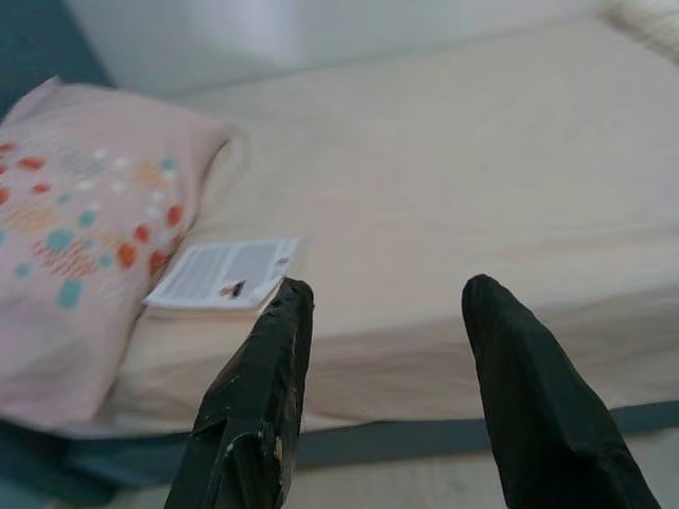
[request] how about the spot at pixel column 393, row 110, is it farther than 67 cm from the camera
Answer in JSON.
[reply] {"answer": true}
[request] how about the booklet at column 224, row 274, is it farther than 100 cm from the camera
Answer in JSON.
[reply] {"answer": false}
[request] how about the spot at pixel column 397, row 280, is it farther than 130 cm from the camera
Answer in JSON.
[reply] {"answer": false}
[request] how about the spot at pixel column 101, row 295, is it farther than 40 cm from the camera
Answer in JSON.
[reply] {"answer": true}
